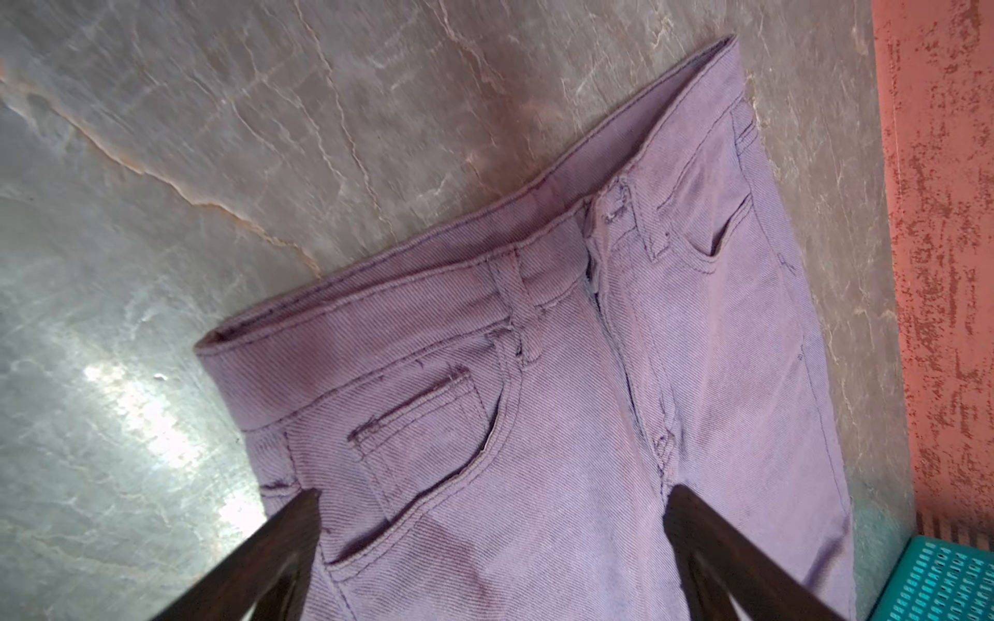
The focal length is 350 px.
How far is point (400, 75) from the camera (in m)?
0.147
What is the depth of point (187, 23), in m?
0.116
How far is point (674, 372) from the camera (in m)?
0.214
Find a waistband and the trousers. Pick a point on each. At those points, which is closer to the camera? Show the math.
Waistband: pixel (426, 294), depth ≈ 15.2 cm
Trousers: pixel (574, 354), depth ≈ 18.3 cm
Compare the depths: 15.2 < 18.3
Answer: waistband
